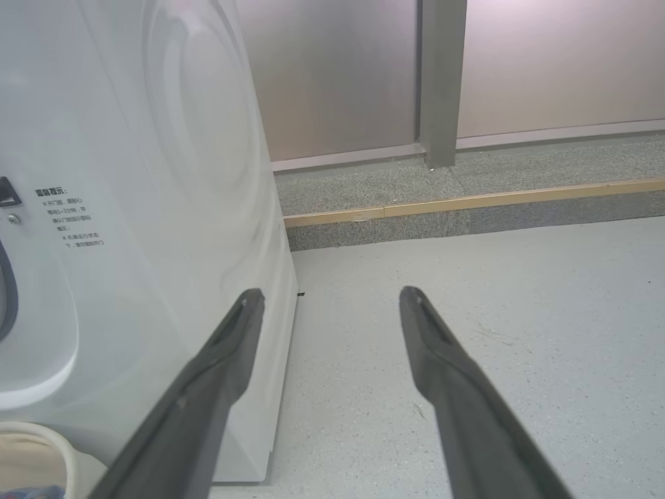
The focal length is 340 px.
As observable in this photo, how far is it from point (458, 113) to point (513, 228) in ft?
1.245

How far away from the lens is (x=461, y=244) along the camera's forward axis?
936 millimetres

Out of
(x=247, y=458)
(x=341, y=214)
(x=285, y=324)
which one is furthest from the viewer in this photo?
(x=341, y=214)

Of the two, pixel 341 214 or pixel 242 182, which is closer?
pixel 242 182

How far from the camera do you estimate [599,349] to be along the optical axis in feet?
1.981

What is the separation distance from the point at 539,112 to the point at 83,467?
137.9cm

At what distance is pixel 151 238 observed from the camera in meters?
0.266

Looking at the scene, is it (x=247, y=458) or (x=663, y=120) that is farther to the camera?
(x=663, y=120)

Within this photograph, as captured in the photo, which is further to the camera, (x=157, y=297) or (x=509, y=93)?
(x=509, y=93)

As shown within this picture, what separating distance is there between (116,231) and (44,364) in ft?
0.752

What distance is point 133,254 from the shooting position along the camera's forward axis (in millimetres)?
253

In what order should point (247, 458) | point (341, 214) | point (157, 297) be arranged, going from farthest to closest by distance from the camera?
point (341, 214)
point (247, 458)
point (157, 297)

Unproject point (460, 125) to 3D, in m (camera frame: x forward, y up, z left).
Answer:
(1.114, 0.411, -0.421)

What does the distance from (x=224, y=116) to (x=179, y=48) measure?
0.372 ft

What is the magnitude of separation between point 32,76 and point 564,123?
1353 mm

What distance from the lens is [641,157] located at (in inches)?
39.36

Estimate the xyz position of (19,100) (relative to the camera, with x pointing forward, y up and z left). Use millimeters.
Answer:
(192, 88, 185)

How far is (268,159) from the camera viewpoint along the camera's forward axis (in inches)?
25.39

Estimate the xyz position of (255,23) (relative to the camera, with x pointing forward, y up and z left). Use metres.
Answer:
(0.967, 0.653, 0.221)

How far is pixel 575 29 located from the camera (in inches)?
37.47

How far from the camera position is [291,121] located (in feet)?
3.686

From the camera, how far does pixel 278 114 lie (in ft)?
3.644

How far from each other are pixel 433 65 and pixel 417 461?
958 millimetres
